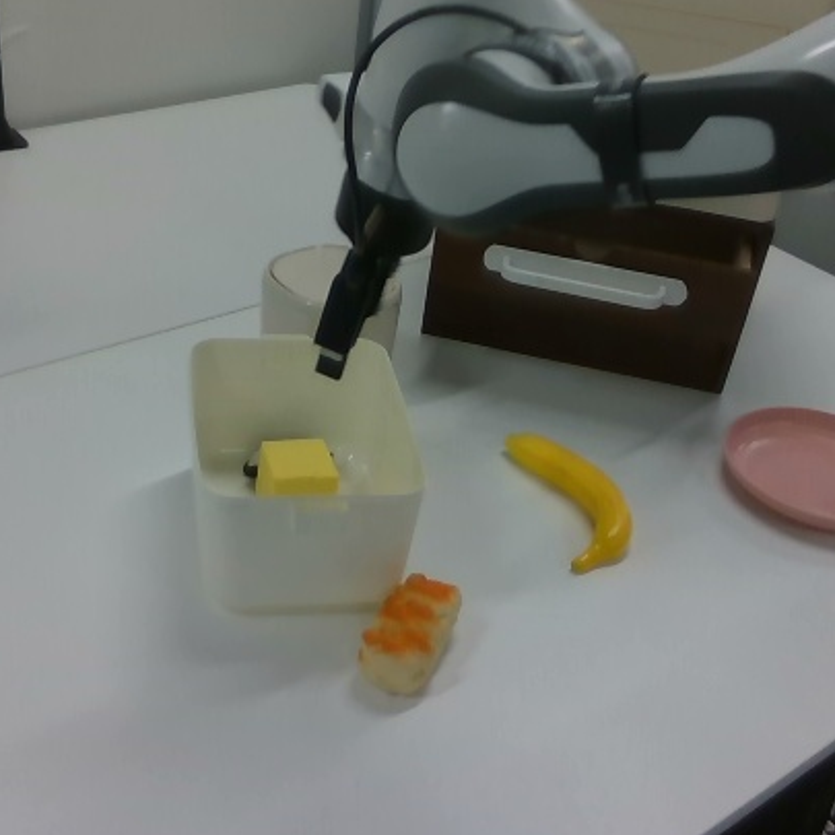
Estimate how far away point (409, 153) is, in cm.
71.0
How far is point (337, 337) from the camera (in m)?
0.913
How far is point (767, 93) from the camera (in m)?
0.606
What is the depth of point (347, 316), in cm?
89.2
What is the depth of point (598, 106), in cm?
64.9
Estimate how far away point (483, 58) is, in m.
0.707
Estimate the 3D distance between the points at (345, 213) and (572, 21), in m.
0.215
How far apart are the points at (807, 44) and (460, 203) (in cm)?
19.6
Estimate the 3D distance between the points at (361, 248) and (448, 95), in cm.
21.7
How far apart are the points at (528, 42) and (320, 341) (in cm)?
27.2
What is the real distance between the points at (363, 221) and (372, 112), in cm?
8.3
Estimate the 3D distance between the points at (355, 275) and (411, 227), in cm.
5.2
